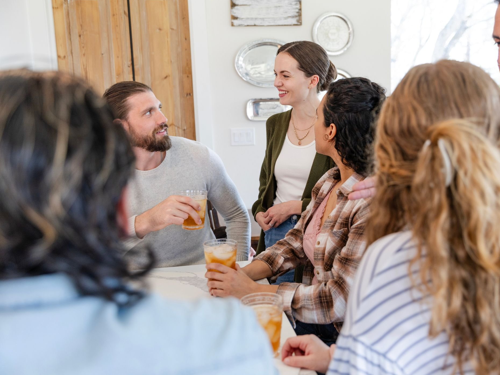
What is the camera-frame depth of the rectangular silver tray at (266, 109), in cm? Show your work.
Opposite edges: (246, 108), (291, 107)
Actual size across the view: about 33.8 cm
Size in the image = sqrt((291 - 246)^2 + (108 - 107)^2) = 45 px
Focal length: about 460 px
Depth = focal length * actual size / size in the image = 460 * 33.8 / 45 = 345.5 cm
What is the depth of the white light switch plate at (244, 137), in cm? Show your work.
Opposite edges: (230, 136), (254, 136)
Actual size across the view: about 17.9 cm
Size in the image = 254 - 230 = 24 px
Depth = focal length * actual size / size in the image = 460 * 17.9 / 24 = 343.1 cm
